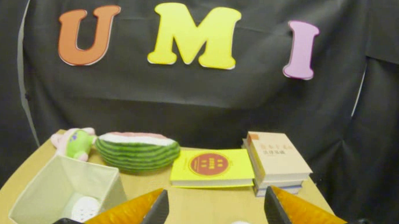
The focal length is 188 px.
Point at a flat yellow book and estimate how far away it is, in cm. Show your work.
Position in the image: (211, 167)
Edges: (171, 169), (251, 167)
Apparent span = √((251 − 171)² + (169 − 167)²) = 80 px
True span ≈ 26.7 cm
Distance = focal length × true span / apparent span = 188 × 26.7 / 80 = 62.7 cm
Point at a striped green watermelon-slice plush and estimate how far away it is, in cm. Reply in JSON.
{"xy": [137, 149], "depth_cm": 52.6}
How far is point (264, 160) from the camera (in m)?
0.575
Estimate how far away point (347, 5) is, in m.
0.659
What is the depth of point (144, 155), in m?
0.533
